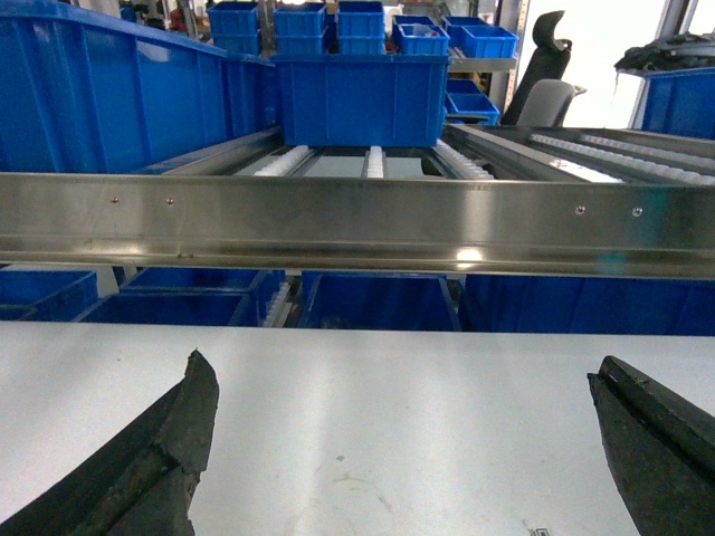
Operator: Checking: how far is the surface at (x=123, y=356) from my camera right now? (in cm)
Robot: I'd say 49.4 cm.
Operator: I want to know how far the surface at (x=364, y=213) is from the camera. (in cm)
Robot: 46.3 cm, roughly.
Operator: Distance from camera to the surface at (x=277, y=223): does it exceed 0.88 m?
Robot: No.
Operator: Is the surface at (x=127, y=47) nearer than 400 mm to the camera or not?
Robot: No.
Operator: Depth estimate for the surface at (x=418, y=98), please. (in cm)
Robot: 86.6 cm from the camera.
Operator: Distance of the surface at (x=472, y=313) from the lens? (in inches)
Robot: Its depth is about 38.8 in.
